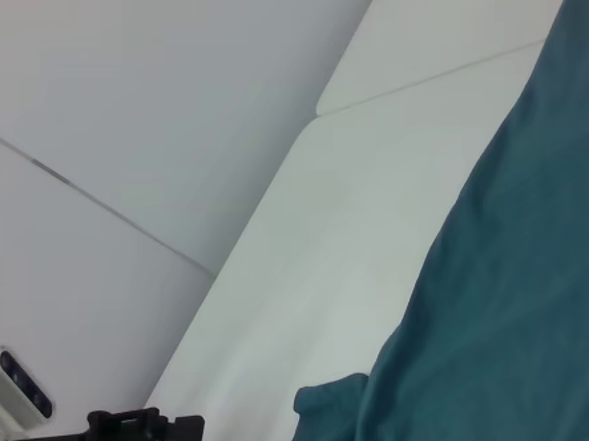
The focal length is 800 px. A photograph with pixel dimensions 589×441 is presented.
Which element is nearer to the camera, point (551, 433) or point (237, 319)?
point (551, 433)

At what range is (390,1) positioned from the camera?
3.134ft

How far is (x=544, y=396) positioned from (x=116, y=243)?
0.628 metres

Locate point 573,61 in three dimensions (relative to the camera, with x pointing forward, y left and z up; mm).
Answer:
(517, -173, 99)

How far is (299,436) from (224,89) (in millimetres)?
535

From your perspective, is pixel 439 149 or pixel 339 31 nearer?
pixel 439 149

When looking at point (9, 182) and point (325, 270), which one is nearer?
point (325, 270)

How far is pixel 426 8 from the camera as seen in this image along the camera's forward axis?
2.771ft

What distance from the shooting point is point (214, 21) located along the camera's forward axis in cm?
97.4

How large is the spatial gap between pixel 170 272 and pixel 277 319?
265 mm

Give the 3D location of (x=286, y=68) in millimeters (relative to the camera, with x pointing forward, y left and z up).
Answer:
(1012, 10, 190)

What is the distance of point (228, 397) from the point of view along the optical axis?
711 mm

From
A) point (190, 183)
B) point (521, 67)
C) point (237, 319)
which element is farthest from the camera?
point (190, 183)

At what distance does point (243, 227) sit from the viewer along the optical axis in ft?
3.235

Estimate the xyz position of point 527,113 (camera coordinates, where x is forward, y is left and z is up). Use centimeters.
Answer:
(52.8, -14.8, 6.8)

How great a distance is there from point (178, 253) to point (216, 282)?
74mm

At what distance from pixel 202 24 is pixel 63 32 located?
0.543 ft

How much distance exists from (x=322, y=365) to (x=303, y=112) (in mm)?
478

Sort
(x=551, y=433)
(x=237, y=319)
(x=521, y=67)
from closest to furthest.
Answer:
(x=551, y=433) → (x=521, y=67) → (x=237, y=319)

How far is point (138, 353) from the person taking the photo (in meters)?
0.929

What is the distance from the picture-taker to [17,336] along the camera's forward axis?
0.870 m

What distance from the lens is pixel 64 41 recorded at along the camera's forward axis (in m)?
0.899

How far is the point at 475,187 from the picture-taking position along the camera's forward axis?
0.524 m
